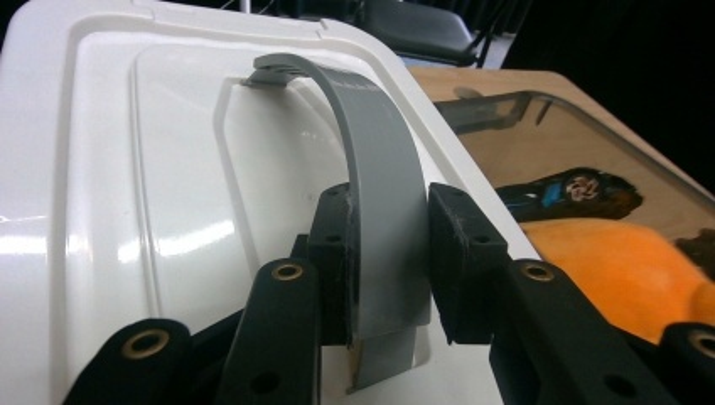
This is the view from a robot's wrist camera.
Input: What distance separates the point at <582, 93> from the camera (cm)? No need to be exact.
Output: 62 centimeters
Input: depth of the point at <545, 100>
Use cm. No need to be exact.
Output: 29 centimeters
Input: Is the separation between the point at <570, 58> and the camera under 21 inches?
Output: Nope
